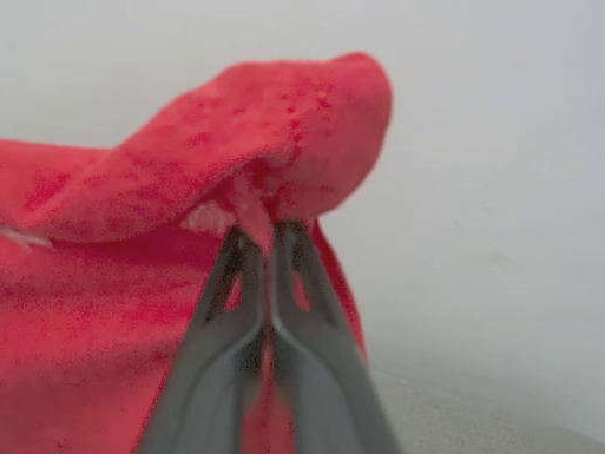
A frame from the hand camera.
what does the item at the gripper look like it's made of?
It looks like soft fabric.
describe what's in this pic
A red piece of cloth hangs bunched up at the tips of a dark gripper, in front of a plain pale background.
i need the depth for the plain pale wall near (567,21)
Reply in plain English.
Estimated at 48.1 centimeters.
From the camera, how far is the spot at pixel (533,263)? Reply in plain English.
The camera is 61.3 centimeters from the spot at pixel (533,263).
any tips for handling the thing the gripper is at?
Keep a firm pinch on the bunched part and move slowly so the loose folds don't slip or snag.
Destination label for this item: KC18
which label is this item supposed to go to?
KC18
